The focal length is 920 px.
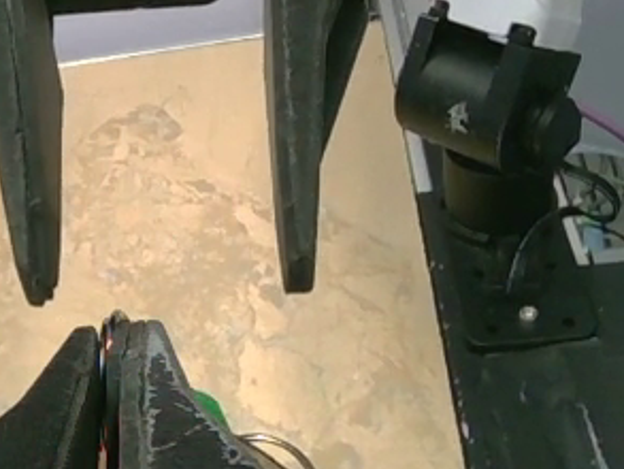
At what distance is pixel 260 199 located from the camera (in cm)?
63.9

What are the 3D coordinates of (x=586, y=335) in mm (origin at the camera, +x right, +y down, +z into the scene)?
(146, 54, 527)

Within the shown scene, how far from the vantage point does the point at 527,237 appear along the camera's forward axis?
1.811 ft

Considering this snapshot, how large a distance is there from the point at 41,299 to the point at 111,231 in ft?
1.618

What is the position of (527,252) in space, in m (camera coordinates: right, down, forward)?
(0.120, 0.010, 0.547)

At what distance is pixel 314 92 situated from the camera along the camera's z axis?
0.482 ft

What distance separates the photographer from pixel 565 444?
48.9 centimetres

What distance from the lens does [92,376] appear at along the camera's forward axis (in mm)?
117

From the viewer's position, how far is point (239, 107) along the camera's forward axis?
70.8 centimetres

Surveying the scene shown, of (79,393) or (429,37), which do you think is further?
(429,37)

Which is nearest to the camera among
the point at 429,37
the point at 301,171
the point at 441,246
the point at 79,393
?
the point at 79,393

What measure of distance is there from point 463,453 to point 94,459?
41.2 centimetres

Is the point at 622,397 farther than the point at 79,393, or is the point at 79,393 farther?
the point at 622,397

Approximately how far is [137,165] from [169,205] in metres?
0.054

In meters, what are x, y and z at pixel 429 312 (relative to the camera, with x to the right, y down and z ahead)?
(0.066, 0.045, 0.560)

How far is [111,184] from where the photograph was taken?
66.5 centimetres

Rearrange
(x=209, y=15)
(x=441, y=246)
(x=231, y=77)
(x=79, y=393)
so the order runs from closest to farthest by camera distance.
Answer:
1. (x=79, y=393)
2. (x=441, y=246)
3. (x=231, y=77)
4. (x=209, y=15)

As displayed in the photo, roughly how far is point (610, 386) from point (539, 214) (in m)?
0.105

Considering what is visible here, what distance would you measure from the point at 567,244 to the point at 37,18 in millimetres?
463

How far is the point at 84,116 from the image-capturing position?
0.725 metres

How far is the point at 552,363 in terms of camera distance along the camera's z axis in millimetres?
521

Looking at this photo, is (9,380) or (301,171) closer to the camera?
(301,171)

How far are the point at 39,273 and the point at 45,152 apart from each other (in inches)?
0.78
